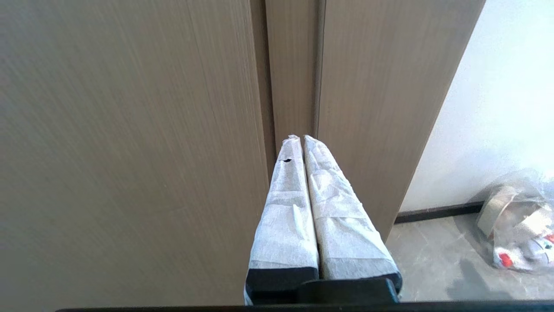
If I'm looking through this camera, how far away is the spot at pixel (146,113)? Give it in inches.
11.6 in

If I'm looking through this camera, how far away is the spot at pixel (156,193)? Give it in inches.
14.8 in

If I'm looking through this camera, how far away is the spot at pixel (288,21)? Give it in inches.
12.3 in

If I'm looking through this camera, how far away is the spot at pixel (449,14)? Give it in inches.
12.4 in

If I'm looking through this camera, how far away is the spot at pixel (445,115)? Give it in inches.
24.8 in

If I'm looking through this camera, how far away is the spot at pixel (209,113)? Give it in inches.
11.9 in

